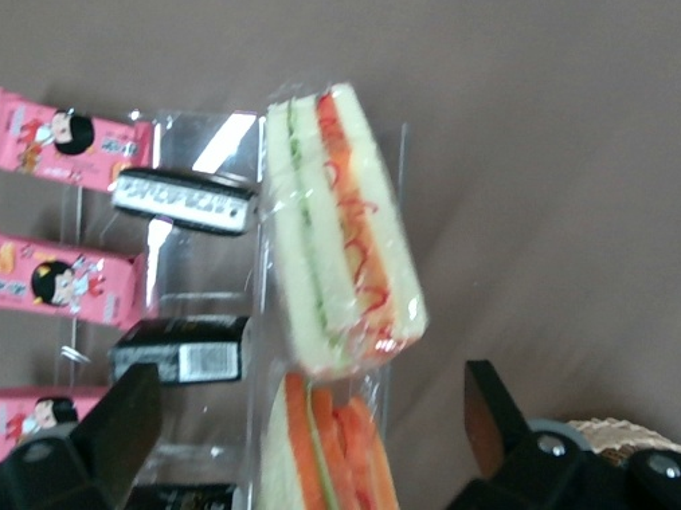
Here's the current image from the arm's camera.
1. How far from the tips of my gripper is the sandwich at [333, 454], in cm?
11.7cm
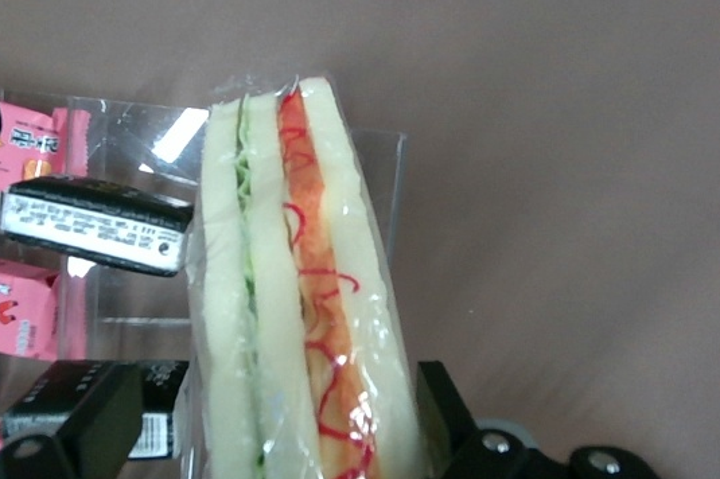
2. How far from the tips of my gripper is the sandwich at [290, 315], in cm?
2.4cm
